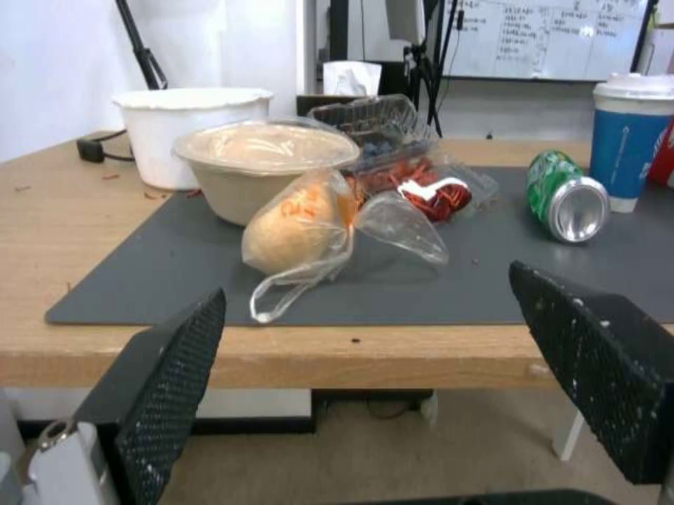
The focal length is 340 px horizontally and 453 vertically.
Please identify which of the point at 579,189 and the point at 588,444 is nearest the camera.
point at 579,189
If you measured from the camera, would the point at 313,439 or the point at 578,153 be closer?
point at 578,153
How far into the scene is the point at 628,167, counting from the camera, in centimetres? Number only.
42.5
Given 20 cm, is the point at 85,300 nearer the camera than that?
No
